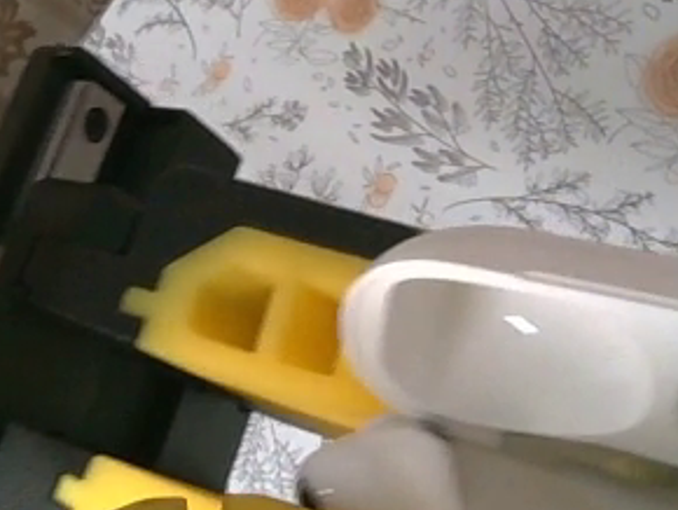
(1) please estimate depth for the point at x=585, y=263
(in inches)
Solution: 3.4 inches.
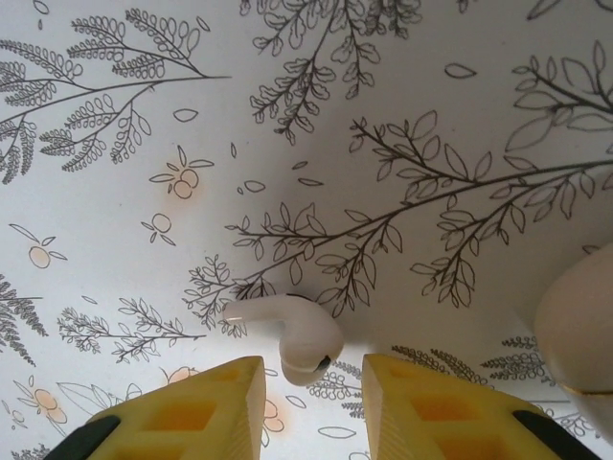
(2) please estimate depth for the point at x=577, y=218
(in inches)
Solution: 2.9 inches.
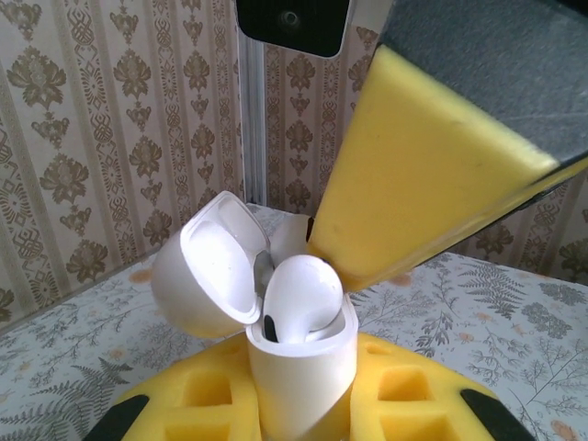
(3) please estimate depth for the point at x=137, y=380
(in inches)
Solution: 15.3 inches.
